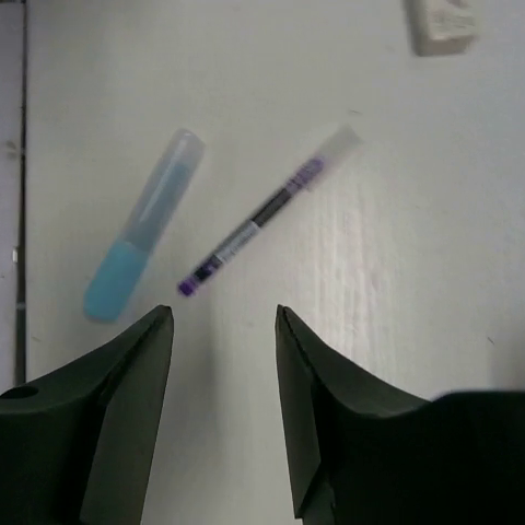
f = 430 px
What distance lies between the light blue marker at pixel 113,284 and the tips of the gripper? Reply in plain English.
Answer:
The straight-line distance between the gripper tips and the light blue marker at pixel 113,284 is 12.2 cm.
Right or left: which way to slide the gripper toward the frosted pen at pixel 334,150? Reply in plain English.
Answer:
Relative to my fingers, the frosted pen at pixel 334,150 is on my right.
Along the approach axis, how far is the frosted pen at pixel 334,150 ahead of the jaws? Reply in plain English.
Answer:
Along the tool axis, the frosted pen at pixel 334,150 sits beyond the tool tip by 14.4 cm.
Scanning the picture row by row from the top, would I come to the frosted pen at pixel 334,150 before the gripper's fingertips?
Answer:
Yes.
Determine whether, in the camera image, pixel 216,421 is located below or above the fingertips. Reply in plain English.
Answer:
In the camera image, pixel 216,421 is below the fingertips.
